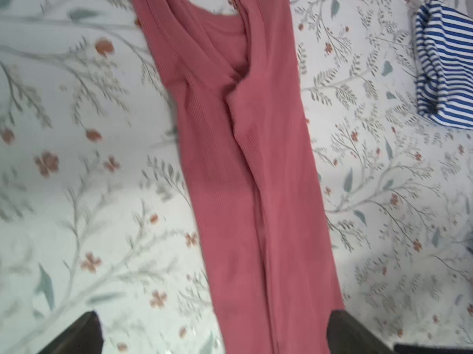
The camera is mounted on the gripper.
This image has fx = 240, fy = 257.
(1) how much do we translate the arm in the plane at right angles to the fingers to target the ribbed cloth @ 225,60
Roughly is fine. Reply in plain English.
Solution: 0 in to the right and 3 in up in the gripper's frame.
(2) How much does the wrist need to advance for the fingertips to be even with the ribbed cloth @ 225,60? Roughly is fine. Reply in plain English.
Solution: Still 8 in.
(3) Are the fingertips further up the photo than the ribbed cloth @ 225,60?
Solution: No.
